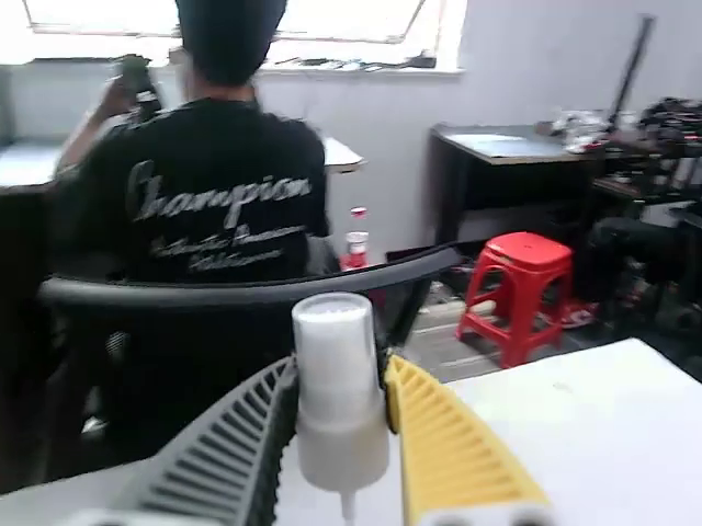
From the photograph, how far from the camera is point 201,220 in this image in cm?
76.2

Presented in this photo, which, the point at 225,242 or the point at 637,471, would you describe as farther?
the point at 225,242

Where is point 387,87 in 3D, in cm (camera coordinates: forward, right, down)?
(241.7, 17.2, -86.7)

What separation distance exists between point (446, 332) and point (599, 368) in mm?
1380

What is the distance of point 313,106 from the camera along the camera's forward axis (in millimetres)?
2359

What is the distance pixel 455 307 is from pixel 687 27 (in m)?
1.977

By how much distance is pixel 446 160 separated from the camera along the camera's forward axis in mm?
2646

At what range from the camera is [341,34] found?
7.562 feet

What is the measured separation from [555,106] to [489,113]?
39.0 cm

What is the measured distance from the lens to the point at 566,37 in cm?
253.9

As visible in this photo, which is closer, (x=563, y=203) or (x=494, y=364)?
(x=494, y=364)

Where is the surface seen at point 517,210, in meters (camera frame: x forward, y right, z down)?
(2.603, 0.865, -0.283)

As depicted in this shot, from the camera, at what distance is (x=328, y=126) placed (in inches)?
95.06

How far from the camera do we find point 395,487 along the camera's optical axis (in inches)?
20.56

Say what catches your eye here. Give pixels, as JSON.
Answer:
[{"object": "chair", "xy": [219, 297]}]

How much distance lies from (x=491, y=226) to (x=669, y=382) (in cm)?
201.2

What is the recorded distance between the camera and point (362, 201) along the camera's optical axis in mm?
2621
